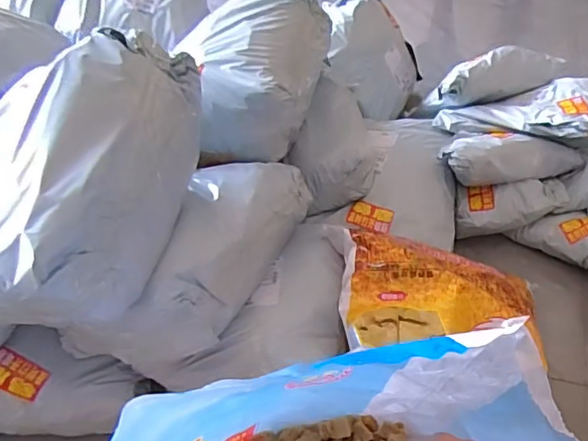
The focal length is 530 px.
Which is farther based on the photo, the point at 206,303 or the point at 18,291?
the point at 206,303

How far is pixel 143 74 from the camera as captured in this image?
0.721m

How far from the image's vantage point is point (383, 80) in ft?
4.295

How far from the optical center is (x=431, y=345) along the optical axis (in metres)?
0.334

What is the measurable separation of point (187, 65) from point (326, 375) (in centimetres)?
50.1

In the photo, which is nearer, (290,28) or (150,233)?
(150,233)

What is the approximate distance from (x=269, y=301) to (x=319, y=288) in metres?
0.083

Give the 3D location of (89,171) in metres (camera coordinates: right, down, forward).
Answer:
(-0.213, -0.046, 0.627)

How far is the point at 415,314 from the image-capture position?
753mm

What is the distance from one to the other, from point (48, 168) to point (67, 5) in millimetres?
895

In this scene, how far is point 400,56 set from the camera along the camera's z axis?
1.392 meters

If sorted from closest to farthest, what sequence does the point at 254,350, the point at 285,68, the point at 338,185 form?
the point at 254,350 → the point at 285,68 → the point at 338,185

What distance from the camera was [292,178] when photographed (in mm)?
899

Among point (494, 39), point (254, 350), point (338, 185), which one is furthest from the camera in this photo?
point (494, 39)

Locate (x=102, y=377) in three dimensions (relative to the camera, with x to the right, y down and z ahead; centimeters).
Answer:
(-28.3, 24.3, 83.1)

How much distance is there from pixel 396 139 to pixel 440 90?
0.541 ft

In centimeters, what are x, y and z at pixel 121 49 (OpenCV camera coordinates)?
(-20.2, -20.1, 73.3)

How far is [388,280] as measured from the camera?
0.796 meters

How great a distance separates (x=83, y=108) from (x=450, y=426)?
1.771ft

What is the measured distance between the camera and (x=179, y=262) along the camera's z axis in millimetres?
690

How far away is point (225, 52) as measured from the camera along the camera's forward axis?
894mm

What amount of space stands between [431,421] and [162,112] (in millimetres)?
494

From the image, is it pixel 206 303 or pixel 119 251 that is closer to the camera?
pixel 119 251
